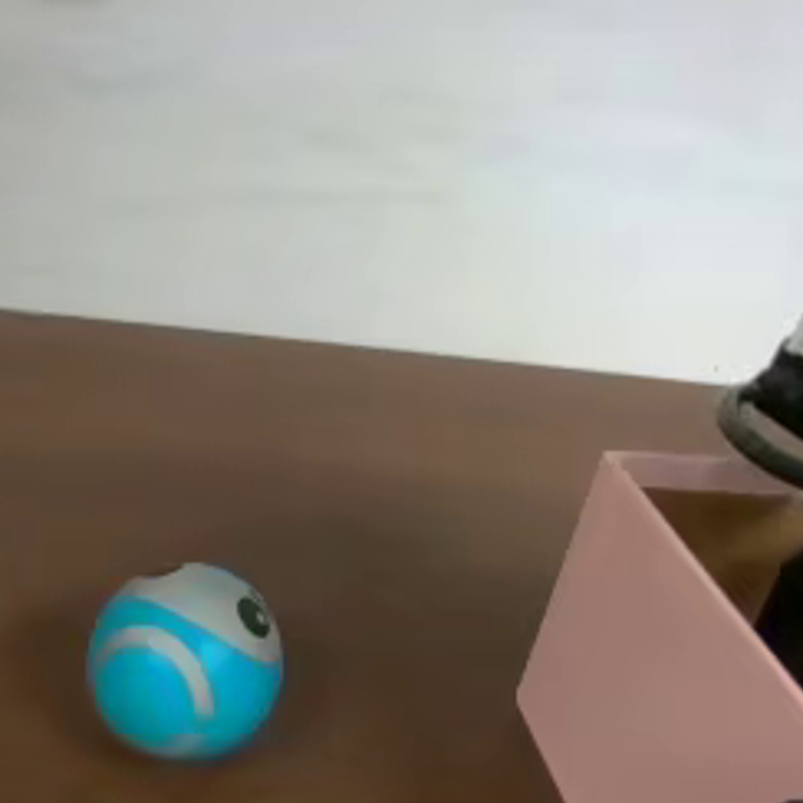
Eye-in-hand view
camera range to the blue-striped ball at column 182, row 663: 30 cm.
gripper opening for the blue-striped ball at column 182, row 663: 5 cm.
